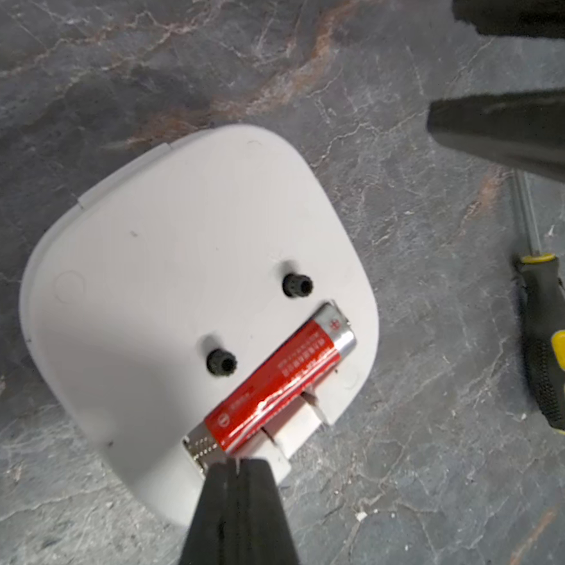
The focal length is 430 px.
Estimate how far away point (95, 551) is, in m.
0.14
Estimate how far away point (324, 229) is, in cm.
11.3
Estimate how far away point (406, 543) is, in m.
0.19
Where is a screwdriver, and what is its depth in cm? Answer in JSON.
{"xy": [557, 365], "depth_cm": 20.7}
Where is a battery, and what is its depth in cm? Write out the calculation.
Pixel: (318, 346)
Opposite edges: (197, 462), (346, 319)
Size in the image = sqrt((346 - 197)**2 + (462 - 319)**2) = 207 px
Real size ~ 4.9 cm
Distance from the camera = focal length * real size / size in the image = 430 * 4.9 / 207 = 10.2 cm
